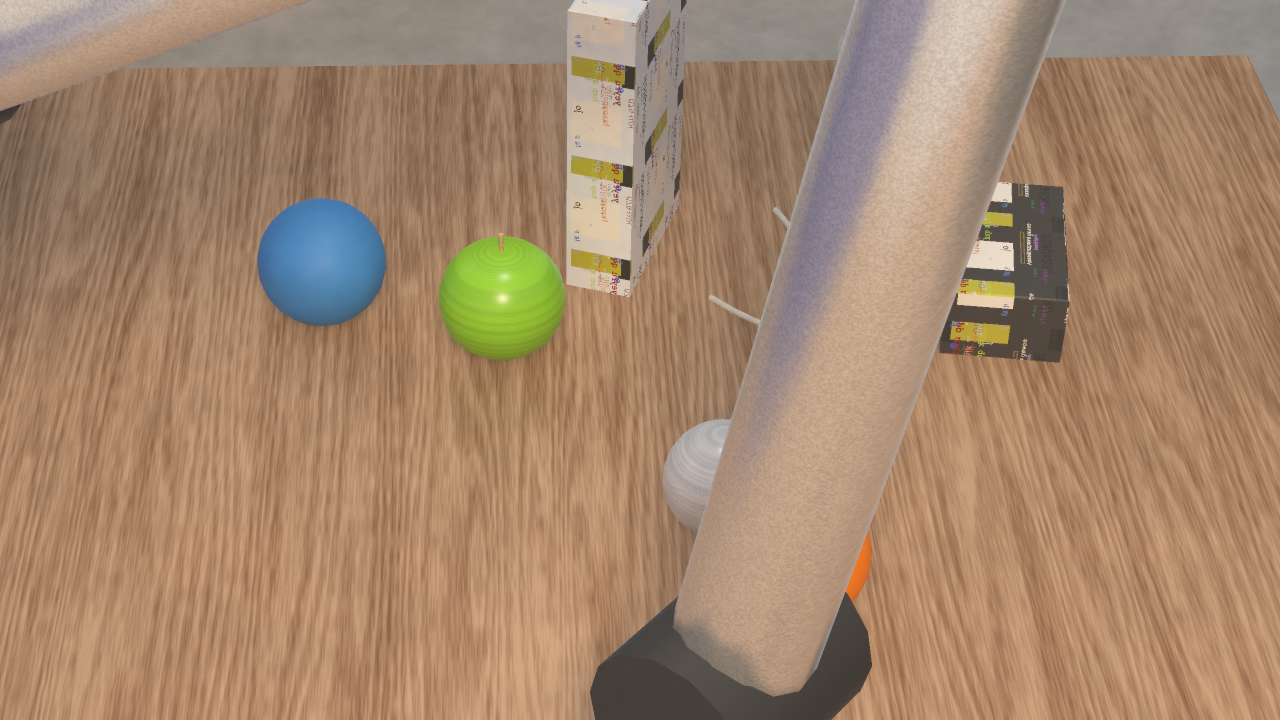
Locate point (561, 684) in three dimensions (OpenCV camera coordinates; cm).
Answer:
(-3.5, 14.4, 107.4)

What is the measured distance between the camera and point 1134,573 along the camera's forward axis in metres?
1.139

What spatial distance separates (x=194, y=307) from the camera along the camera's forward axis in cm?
128.6

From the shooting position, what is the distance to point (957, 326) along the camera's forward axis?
1.256 metres

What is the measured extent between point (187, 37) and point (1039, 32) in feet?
0.819

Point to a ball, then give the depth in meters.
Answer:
[321,262], 1.231 meters

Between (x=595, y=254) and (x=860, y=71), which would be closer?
(x=860, y=71)

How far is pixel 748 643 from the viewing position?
0.861 m

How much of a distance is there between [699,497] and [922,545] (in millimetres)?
115

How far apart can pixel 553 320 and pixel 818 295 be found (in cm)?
49.5

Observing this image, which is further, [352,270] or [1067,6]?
[1067,6]

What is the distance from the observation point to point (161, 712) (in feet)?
3.464

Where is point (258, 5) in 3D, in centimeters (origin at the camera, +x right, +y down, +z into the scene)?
(-11.1, -10.3, 70.4)

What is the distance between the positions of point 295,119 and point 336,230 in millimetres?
217

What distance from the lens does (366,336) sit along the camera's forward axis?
1.269 m

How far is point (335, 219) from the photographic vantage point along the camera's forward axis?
1240 millimetres

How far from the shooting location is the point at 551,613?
3.640 feet

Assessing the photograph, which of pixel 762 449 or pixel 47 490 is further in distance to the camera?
pixel 47 490
